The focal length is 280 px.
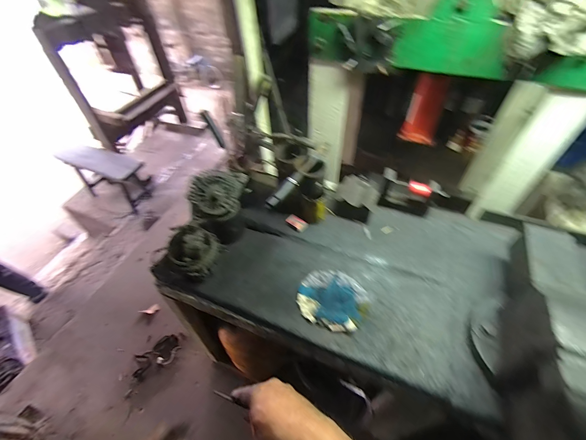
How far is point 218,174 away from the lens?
0.792m

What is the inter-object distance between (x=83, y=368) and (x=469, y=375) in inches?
66.01

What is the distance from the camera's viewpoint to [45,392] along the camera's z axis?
4.289 feet

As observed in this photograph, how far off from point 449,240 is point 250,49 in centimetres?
83.2

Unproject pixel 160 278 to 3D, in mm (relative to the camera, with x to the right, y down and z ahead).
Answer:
(-397, 174, 841)

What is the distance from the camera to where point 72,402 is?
129.7 centimetres

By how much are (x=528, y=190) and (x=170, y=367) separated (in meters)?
1.721

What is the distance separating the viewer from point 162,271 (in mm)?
836

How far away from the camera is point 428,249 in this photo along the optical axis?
89.9 cm

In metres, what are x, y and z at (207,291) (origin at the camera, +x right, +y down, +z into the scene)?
(-0.256, 0.214, 0.841)

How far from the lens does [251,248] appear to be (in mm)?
890

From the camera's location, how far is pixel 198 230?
782 millimetres

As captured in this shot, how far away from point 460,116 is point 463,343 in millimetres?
957

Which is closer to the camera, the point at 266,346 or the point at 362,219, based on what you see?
the point at 362,219

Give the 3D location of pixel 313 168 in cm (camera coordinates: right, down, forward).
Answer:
(5.9, -14.4, 79.2)

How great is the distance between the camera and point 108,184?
2411 mm

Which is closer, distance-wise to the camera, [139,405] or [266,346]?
[266,346]

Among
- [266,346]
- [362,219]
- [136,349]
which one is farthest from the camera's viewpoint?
[136,349]

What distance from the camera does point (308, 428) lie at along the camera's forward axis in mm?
334

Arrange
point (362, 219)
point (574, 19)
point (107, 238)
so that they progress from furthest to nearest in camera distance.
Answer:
1. point (107, 238)
2. point (362, 219)
3. point (574, 19)

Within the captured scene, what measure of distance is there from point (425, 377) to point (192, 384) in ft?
3.826

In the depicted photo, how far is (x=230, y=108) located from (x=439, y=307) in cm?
217.5

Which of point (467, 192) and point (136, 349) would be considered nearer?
point (467, 192)
